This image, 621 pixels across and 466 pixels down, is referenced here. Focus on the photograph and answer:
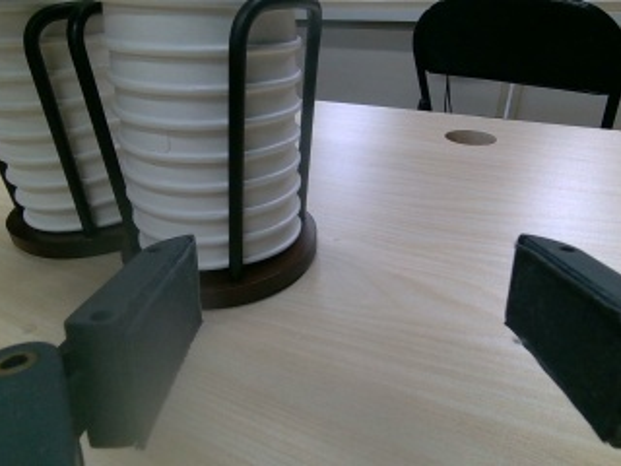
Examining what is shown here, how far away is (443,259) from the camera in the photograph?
0.236 m

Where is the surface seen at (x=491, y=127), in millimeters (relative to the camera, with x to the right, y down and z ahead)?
(196, -114, 450)

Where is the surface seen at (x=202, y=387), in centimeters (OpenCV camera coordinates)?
(-4.2, 6.0, 16.4)

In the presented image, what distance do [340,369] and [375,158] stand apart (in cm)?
24.4

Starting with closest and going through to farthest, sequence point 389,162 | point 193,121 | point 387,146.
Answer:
1. point 193,121
2. point 389,162
3. point 387,146

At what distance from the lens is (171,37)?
155 mm

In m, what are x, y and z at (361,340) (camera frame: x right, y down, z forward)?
(0.023, 0.047, 0.184)

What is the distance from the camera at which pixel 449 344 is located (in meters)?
0.180

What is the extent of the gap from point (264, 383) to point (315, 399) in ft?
0.069

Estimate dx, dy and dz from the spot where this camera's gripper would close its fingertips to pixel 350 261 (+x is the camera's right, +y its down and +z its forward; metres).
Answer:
(0.012, 0.009, 0.124)

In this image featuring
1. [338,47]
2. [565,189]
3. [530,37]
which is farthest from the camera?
[338,47]

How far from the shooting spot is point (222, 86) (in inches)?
6.44

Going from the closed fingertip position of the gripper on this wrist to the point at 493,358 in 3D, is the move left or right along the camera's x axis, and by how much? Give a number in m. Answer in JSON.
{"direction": "right", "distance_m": 0.065}

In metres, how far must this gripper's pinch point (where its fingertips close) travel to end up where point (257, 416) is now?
0.078

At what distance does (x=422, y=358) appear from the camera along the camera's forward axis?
0.174 meters

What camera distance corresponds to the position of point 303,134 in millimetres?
225

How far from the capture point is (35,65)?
19.4 cm

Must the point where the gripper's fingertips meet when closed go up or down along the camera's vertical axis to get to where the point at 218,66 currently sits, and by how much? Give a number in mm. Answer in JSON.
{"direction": "up", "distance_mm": 70}

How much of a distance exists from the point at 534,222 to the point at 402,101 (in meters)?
1.369

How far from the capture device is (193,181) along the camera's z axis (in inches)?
7.15

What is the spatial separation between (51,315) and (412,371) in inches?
6.67

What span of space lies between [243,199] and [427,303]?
10.1cm

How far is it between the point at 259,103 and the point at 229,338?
0.101 m

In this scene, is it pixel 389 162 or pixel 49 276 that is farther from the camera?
pixel 389 162

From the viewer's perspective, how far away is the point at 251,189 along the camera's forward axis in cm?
18.9

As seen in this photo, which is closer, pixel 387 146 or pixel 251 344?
pixel 251 344
